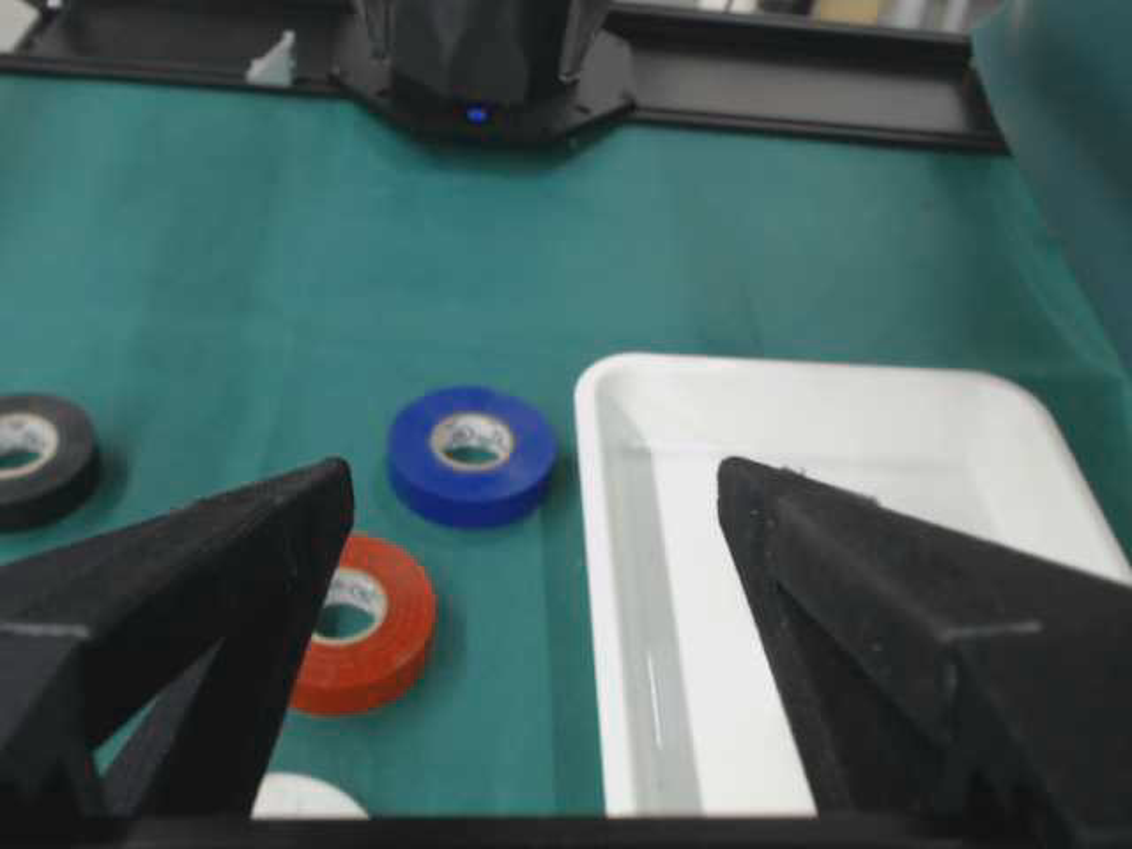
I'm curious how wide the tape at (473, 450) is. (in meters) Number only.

0.07

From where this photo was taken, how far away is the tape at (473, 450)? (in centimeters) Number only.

52

